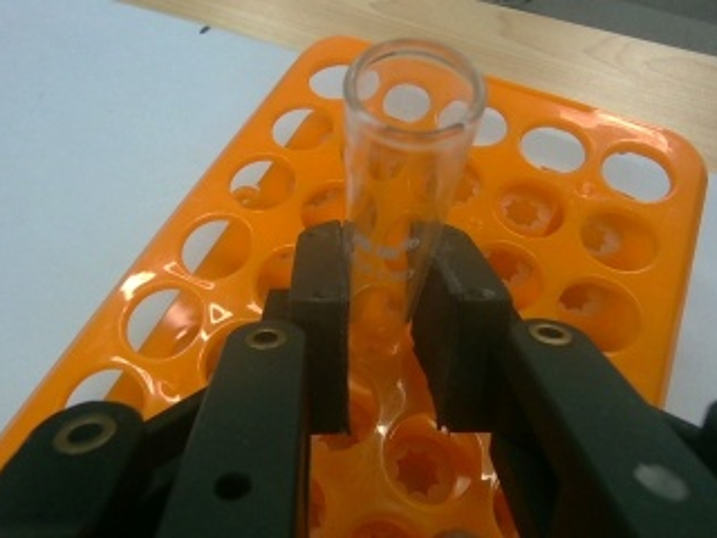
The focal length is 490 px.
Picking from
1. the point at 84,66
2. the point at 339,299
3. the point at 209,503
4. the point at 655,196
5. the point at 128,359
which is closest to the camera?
the point at 209,503

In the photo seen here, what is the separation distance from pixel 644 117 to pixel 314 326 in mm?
226

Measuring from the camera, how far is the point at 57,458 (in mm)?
54

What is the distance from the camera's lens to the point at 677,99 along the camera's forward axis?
0.24m

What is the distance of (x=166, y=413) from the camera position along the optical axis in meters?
0.07

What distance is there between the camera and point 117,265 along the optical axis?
17.7 centimetres

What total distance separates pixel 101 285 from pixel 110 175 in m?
0.05

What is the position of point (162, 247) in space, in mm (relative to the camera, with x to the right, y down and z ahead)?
(-50, -5, 123)

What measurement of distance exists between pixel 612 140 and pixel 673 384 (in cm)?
7.9

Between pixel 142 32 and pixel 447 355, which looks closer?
pixel 447 355

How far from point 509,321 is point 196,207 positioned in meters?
0.09

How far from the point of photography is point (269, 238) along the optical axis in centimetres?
12.4

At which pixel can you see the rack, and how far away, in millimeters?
[644,225], 124 millimeters

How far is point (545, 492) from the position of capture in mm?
67

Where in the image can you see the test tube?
[408, 169]

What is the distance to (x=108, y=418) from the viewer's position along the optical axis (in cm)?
6.0

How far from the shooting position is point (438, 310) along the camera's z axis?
83mm

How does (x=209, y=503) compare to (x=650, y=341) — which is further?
(x=650, y=341)

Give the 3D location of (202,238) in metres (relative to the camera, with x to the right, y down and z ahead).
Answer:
(-0.042, -0.008, 0.130)
